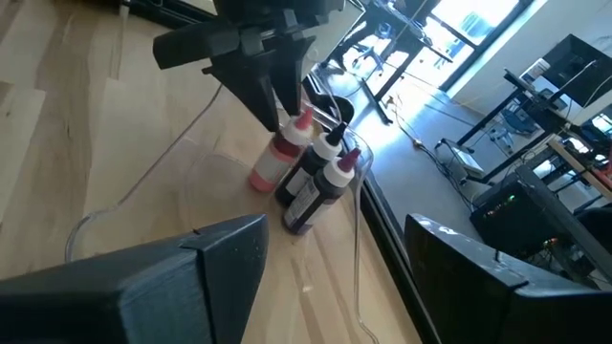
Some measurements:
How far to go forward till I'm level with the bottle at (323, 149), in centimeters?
20.3 cm.

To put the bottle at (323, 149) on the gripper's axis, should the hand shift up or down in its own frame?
Down.

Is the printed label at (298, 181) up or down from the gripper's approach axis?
Down.

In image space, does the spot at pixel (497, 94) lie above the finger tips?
Yes.

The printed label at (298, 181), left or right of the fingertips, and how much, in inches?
Left 1.0 in.

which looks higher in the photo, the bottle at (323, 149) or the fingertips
The bottle at (323, 149).

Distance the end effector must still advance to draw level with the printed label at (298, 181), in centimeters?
21.0 cm.

